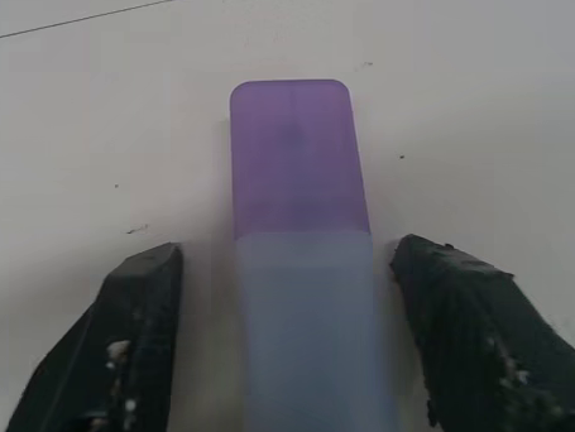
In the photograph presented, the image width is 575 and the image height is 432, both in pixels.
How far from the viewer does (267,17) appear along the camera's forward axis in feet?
0.483

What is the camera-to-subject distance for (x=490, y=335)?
70 mm

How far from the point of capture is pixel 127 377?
0.064m

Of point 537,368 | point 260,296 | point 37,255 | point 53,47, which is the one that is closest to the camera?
point 537,368

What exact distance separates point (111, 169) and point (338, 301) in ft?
0.215

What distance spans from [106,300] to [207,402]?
32mm

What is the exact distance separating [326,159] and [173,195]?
39 millimetres

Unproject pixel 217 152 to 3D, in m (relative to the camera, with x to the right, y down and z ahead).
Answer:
(-0.017, -0.016, 0.122)

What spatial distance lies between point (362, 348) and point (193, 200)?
0.053 m

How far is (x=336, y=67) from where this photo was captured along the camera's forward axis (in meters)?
0.140

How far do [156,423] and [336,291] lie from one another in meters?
0.038

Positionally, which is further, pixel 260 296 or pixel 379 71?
pixel 379 71

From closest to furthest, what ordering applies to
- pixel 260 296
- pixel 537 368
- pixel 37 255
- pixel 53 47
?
1. pixel 537 368
2. pixel 260 296
3. pixel 37 255
4. pixel 53 47

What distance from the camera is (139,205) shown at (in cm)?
11.5

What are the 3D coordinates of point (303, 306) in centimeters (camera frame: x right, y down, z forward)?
(0.3, 1.6, 8.6)

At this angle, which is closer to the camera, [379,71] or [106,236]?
[106,236]

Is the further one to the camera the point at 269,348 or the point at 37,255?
the point at 37,255

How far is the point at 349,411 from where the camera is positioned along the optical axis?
79 mm

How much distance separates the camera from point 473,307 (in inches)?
3.00

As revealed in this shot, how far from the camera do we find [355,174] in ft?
0.326

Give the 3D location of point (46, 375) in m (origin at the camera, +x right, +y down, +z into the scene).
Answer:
(-0.032, 0.021, 0.064)

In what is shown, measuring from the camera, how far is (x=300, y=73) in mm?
137
